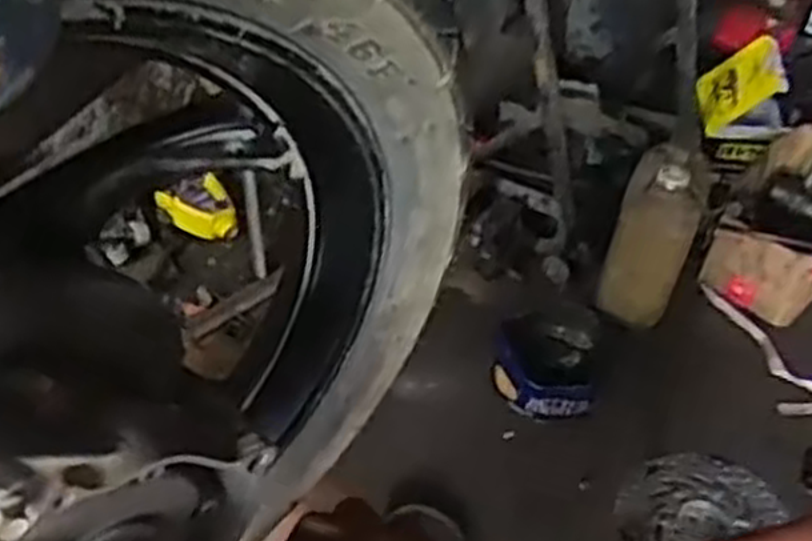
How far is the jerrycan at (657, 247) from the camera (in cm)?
158.3
